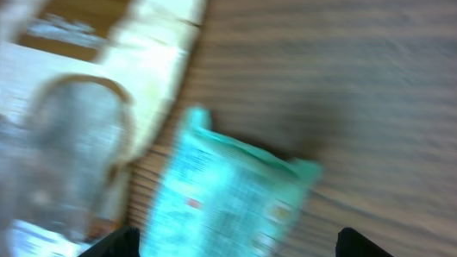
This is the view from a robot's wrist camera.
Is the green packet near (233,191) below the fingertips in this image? no
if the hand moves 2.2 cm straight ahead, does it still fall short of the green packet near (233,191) yes
